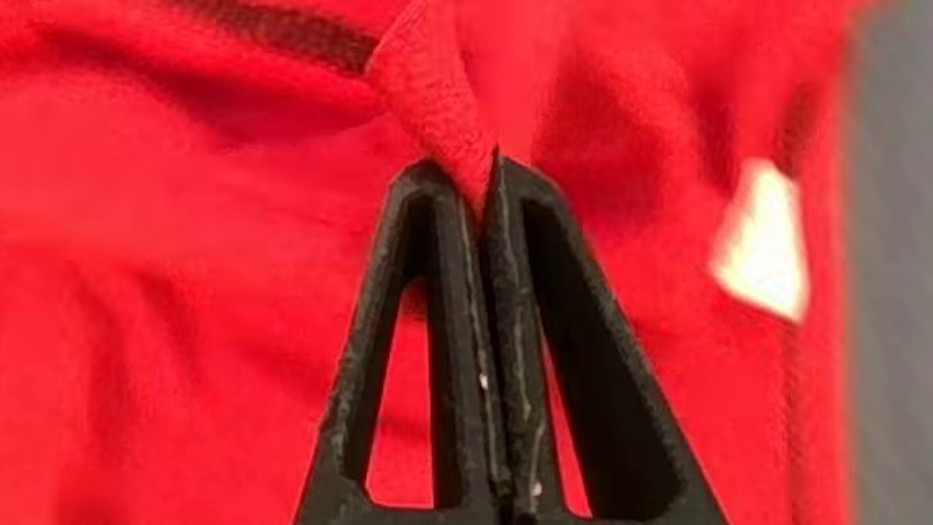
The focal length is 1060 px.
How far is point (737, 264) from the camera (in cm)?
22.4
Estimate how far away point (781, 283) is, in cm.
22.5
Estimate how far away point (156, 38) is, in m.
0.226
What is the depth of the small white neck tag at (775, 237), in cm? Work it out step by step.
Actual size ≈ 2.8 cm
Edge pixels: (749, 305), (796, 184)
Size in the image = √((796 − 749)² + (305 − 184)²) = 130 px
Distance = focal length × actual size / size in the image = 1060 × 2.8 / 130 = 22.8 cm
